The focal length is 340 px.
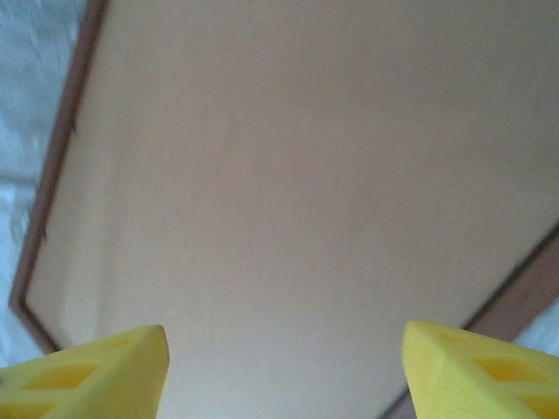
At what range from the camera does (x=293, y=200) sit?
203 mm

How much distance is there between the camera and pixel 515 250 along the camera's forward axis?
15.3 cm

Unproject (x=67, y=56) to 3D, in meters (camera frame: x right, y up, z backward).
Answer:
(-0.182, 0.132, -0.289)

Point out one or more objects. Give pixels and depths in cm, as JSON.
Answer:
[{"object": "board", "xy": [289, 192], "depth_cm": 20.3}]

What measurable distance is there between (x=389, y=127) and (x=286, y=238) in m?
0.086

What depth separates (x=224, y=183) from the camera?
8.85 inches

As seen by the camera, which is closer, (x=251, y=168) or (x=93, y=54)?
(x=251, y=168)

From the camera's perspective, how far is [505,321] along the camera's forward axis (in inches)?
6.21

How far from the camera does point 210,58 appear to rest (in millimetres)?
220

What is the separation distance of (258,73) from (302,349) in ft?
0.559

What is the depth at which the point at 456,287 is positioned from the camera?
16.6 cm

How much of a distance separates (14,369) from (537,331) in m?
0.191

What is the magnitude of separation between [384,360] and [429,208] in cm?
8.8

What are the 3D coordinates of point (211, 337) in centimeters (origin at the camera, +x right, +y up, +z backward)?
(-4.9, -9.1, -24.4)

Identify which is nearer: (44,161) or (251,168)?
(251,168)

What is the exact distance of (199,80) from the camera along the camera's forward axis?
226 mm

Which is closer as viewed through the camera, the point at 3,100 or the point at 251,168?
the point at 251,168

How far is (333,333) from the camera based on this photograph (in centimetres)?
19.9
